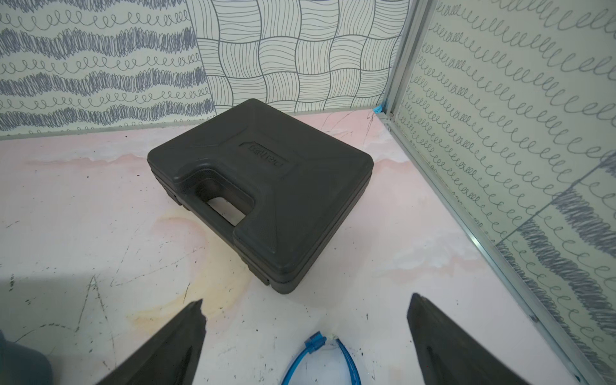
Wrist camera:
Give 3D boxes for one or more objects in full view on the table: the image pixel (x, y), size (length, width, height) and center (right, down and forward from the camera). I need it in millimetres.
- black plastic tool case: [294, 183]; [222, 177, 65]; [-56, -13, 281] mm

